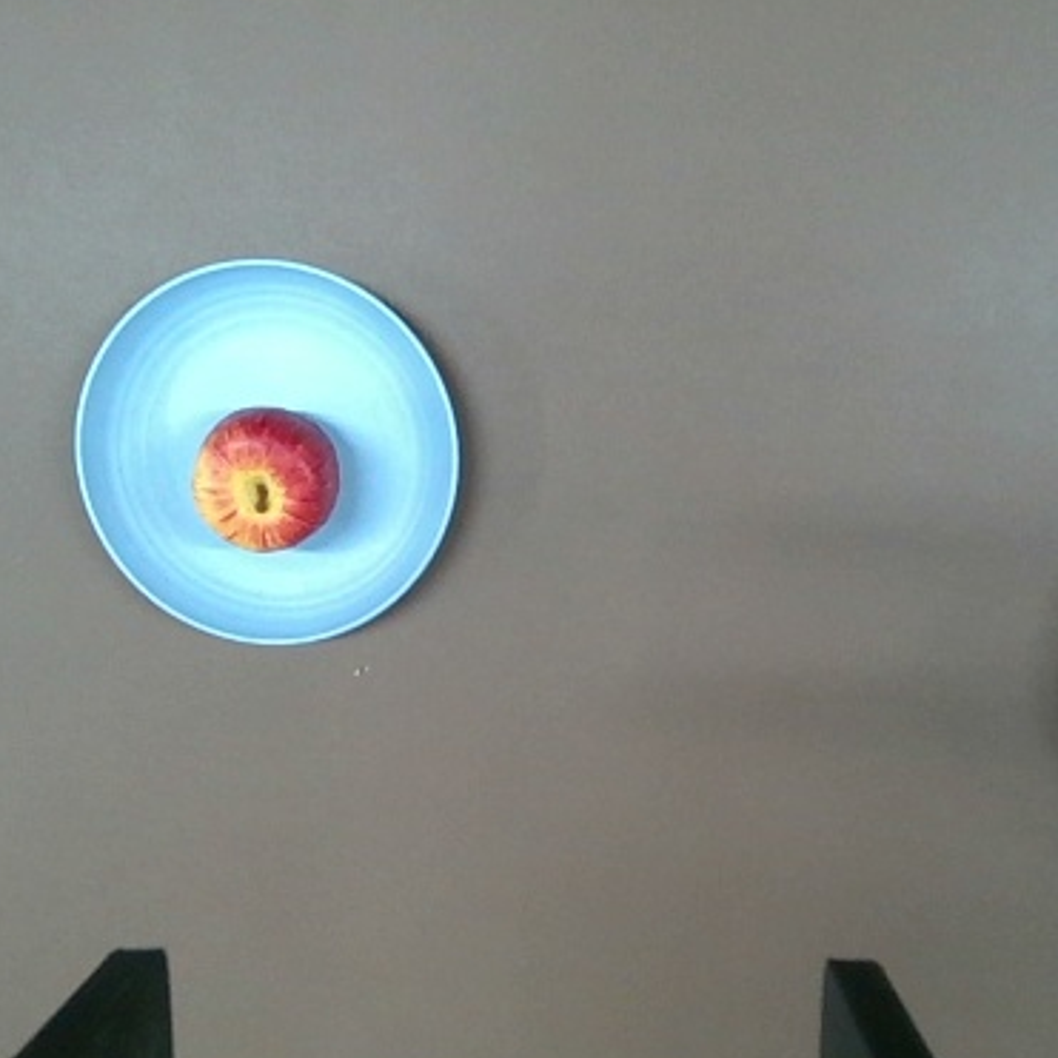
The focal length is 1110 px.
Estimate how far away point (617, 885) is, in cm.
64.4
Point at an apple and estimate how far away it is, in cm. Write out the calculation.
Location: (263, 477)
Opposite edges: (195, 480), (337, 480)
Apparent span = 337 − 195 = 142 px
Actual span ≈ 6.8 cm
Distance from the camera = focal length × actual span ÷ apparent span = 1110 × 6.8 ÷ 142 = 53.2 cm
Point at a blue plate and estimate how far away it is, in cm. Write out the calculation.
Location: (246, 335)
Opposite edges: (266, 260), (266, 643)
Apparent span = 643 − 260 = 383 px
Actual span ≈ 19.8 cm
Distance from the camera = focal length × actual span ÷ apparent span = 1110 × 19.8 ÷ 383 = 57.4 cm
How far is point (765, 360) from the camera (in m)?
0.585
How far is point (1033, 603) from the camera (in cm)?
61.3
